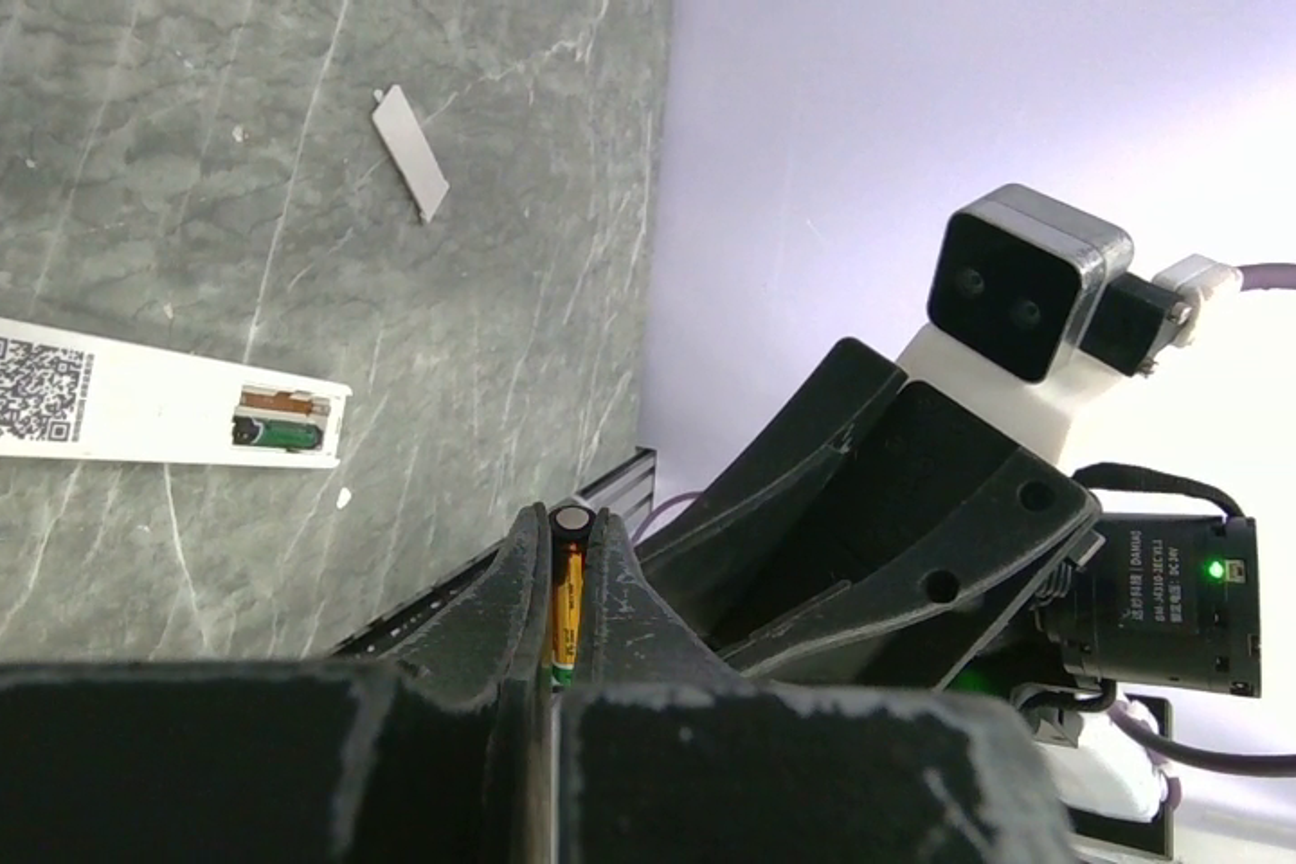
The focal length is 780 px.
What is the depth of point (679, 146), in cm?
74.1
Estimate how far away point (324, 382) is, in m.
0.305
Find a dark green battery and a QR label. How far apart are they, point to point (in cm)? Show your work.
Dark green battery: pixel (256, 432), depth ≈ 27.7 cm
QR label: pixel (33, 377), depth ≈ 20.1 cm
Gap across the image ≈ 2.8 cm
Depth gap = 27.7 - 20.1 = 7.6 cm
Straight-line distance = sqrt(gap across the image^2 + depth gap^2) = sqrt(2.8^2 + 7.6^2) = 8.1 cm
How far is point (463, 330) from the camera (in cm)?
43.4
